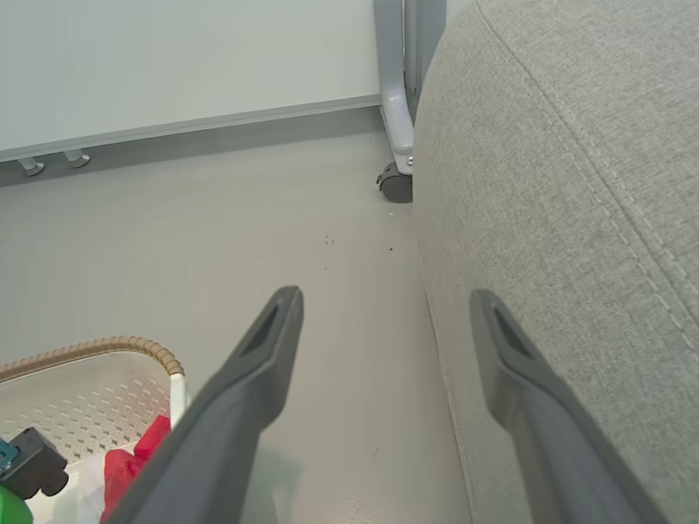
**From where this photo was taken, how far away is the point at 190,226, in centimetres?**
65.6

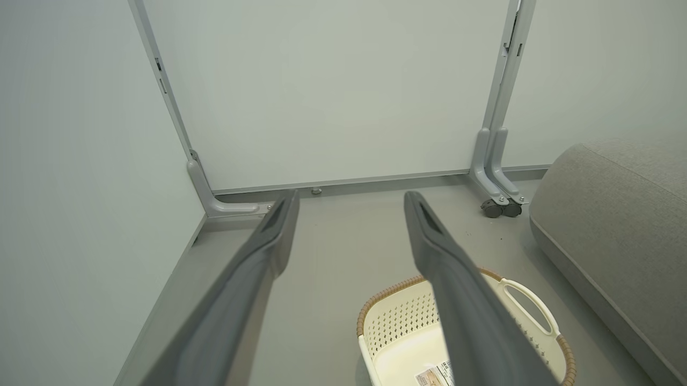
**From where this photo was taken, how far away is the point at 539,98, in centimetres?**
84.3

